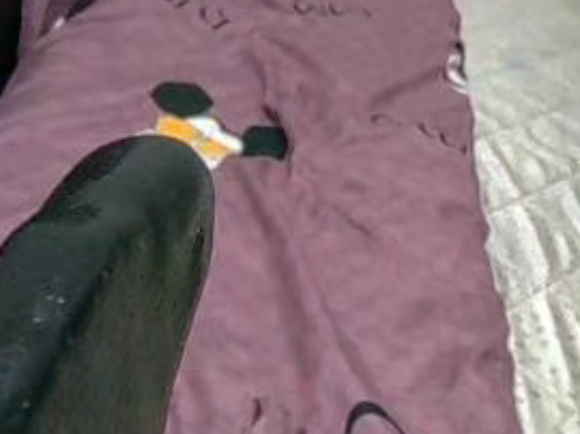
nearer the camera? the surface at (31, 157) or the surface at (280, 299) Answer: the surface at (280, 299)
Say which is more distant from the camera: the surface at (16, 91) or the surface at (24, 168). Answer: the surface at (16, 91)
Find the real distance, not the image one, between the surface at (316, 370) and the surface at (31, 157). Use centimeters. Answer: approximately 29.7 cm
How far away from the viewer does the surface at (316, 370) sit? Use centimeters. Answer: approximately 54.9 cm
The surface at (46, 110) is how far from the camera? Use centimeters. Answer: approximately 76.0 cm
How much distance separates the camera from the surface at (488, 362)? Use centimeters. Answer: approximately 57.1 cm
